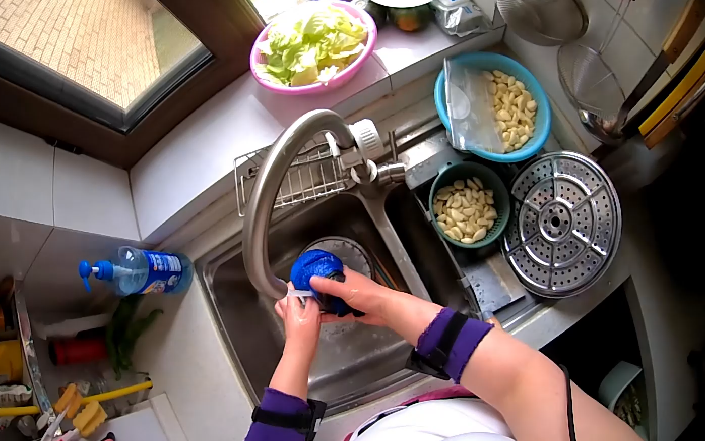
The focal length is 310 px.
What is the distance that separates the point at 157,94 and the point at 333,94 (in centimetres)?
37.6

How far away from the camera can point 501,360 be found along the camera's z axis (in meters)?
0.30

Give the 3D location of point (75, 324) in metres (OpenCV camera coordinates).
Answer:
(-0.759, 0.276, 0.560)

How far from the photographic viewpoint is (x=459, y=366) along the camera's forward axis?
0.34 m

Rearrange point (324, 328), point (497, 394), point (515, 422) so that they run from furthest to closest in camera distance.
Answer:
point (324, 328) → point (497, 394) → point (515, 422)

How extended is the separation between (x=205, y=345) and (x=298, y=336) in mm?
316

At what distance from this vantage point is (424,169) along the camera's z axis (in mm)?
593

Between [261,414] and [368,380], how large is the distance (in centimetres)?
32.5

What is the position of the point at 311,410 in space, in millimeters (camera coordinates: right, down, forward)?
(-57, 287, 404)

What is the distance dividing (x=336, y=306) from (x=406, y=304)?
0.358 ft

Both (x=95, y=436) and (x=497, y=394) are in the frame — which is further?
(x=95, y=436)

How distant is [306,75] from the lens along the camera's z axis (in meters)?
0.46

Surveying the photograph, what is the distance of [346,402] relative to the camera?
1.737 ft

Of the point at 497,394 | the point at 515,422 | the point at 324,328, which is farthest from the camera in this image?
the point at 324,328

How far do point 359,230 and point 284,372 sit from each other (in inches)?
17.70

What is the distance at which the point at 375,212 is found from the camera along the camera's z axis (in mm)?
597

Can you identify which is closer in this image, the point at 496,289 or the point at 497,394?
the point at 497,394

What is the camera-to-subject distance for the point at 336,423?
0.51 meters

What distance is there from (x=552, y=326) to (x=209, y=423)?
2.563 feet

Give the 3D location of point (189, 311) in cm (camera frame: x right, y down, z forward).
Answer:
(-37.1, 20.4, 61.8)

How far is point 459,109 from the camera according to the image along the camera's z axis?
1.663ft

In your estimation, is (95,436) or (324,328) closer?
(95,436)

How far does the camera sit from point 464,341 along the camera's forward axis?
0.34 meters
